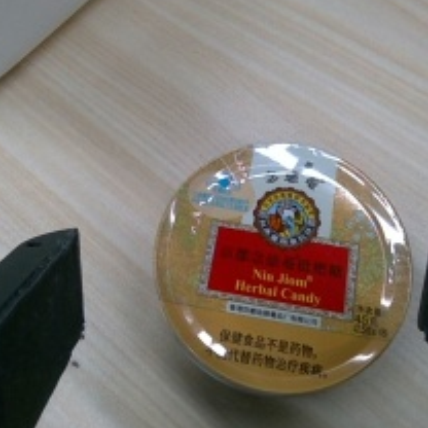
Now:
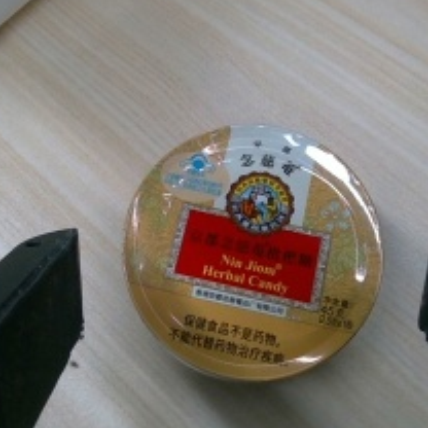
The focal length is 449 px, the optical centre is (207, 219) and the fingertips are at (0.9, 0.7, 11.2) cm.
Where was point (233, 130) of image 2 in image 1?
[256, 149]
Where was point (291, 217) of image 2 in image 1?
[318, 229]
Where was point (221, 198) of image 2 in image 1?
[248, 214]
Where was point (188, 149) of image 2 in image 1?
[213, 168]
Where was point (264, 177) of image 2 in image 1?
[289, 192]
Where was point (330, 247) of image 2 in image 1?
[358, 257]
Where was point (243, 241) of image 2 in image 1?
[273, 255]
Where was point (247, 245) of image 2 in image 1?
[278, 259]
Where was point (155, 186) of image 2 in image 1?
[183, 205]
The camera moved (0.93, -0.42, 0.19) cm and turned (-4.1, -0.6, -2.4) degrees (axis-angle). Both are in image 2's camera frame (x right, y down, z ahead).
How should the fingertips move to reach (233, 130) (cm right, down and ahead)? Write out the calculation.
Same point in image 1: (256, 149)
Lens distortion: small
Corrected for the turn = (256, 149) rotated by (4.1, 0.6, 2.4) degrees = (265, 118)
Disparity in x = 265 − 233 = 32 px
Pixels from centre = 265 − 207 = 58 px
Depth = (focal length × move right − pixels from centre × move ahead) ÷ disparity = (449 × 0.93 − 58 × 0.19) ÷ 32 = (417.57 − 11.02) ÷ 32 = 406.55 ÷ 32 = 12.7 cm
Right of the camera = (x − centre x) × depth ÷ focal length = (233 − 207) × 12.7 ÷ 449 = 0.7 cm
Down from the camera = (y − centre y) × depth ÷ focal length = (130 − 219) × 12.7 ÷ 449 = -2.5 cm
From the fingertips = (right, down, depth) − fingertips = (0.7, -2.5, 12.7) − (0.9, 0.7, 11.2) = (-0.2, -3.2, 1.5) cm
Between the fingers? no
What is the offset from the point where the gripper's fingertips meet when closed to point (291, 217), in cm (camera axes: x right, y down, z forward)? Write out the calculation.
Same point in image 1: (318, 229)
Lens distortion: small
Corrected for the turn = (318, 229) rotated by (4.1, 0.6, 2.4) degrees = (323, 202)
Disparity in x = 323 − 291 = 32 px
Pixels from centre = 323 − 207 = 116 px
Depth = (focal length × move right − pixels from centre × move ahead) ÷ disparity = (449 × 0.93 − 116 × 0.19) ÷ 32 = (417.57 − 22.04) ÷ 32 = 395.53 ÷ 32 = 12.4 cm
Right of the camera = (x − centre x) × depth ÷ focal length = (291 − 207) × 12.4 ÷ 449 = 2.3 cm
Down from the camera = (y − centre y) × depth ÷ focal length = (217 − 219) × 12.4 ÷ 449 = -0.1 cm
From the fingertips = (right, down, depth) − fingertips = (2.3, -0.1, 12.4) − (0.9, 0.7, 11.2) = (1.4, -0.8, 1.2) cm
Between the fingers? maybe
